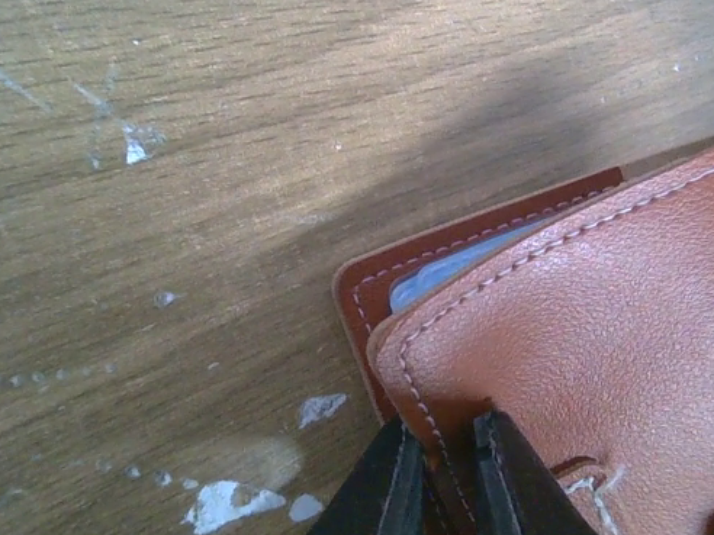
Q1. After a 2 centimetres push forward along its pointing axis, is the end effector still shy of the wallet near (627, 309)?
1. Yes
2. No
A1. 2

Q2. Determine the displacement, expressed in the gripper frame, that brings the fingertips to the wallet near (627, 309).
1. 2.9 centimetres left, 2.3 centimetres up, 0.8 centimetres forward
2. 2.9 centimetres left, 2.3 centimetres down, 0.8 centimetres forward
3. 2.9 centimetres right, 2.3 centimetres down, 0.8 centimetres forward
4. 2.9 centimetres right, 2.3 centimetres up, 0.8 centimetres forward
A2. 4

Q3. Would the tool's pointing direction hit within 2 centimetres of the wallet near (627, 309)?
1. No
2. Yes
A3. 1

